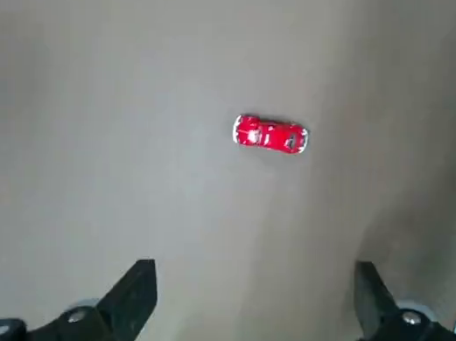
Sideways and up-down adjustment to point the claw at the red toy car at 286,137?
right by 19 mm; up by 32 mm

What is the projected distance from the fingertips to the red toy car at 286,137 along the approach direction?
375 mm

